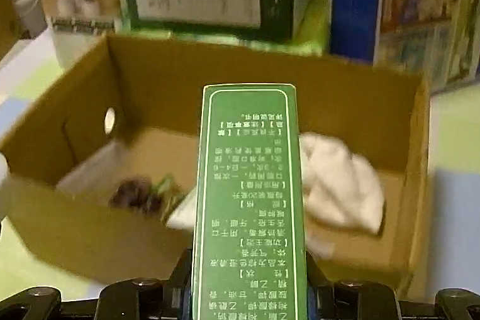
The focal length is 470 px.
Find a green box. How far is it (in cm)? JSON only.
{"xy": [248, 271], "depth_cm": 10.9}
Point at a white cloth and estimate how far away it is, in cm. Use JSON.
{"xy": [343, 192], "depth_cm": 42.5}
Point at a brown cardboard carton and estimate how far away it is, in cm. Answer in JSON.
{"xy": [151, 81], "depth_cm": 50.8}
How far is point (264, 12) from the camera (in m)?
0.49
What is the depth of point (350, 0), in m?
0.51
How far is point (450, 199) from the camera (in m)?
0.46
